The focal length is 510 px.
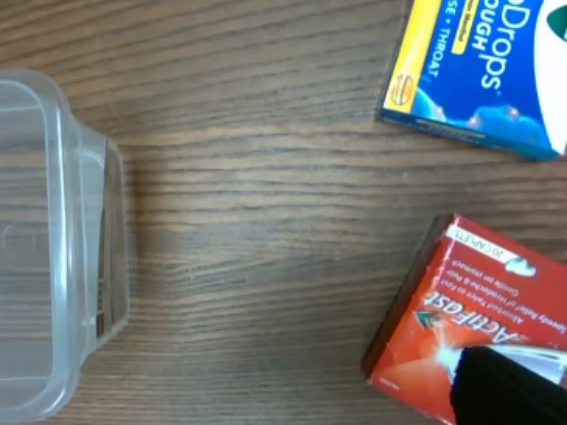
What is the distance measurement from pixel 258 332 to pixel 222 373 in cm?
3.0

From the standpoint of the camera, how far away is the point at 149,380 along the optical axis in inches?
10.81

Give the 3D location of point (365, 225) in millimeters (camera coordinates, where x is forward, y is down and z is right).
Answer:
(272, 7, 41)

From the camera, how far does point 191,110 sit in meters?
0.277

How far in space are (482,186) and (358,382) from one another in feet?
0.387

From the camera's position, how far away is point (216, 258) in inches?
10.81

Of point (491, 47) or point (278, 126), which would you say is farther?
point (278, 126)

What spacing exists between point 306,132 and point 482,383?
0.198m

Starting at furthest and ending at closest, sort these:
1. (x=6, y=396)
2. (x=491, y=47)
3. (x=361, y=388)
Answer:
(x=361, y=388)
(x=491, y=47)
(x=6, y=396)

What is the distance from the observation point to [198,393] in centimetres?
27.4

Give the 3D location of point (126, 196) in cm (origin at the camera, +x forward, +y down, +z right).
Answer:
(27.7, -0.9, -8.9)

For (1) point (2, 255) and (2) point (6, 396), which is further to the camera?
(1) point (2, 255)

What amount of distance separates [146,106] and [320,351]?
0.164 m

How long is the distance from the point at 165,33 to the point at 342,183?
131 mm

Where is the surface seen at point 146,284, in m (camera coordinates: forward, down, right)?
(0.276, 0.040, -0.077)

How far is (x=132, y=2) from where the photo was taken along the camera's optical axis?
279 millimetres

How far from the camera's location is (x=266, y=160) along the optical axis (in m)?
0.275

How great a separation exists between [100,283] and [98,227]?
2.4 centimetres

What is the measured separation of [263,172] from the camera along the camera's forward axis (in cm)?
27.5

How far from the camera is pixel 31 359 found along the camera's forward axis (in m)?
0.276

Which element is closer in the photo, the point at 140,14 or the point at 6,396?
the point at 6,396

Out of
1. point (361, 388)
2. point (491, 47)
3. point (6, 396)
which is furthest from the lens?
point (361, 388)

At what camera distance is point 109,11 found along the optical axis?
0.916ft
